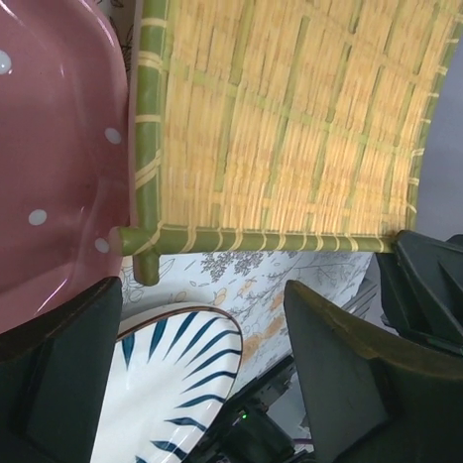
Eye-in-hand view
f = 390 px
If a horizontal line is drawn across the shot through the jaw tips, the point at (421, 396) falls below it.
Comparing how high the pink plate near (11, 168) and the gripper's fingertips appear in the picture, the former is higher.
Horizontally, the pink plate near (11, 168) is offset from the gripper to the left.
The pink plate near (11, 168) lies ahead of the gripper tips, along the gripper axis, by 1.4 centimetres.
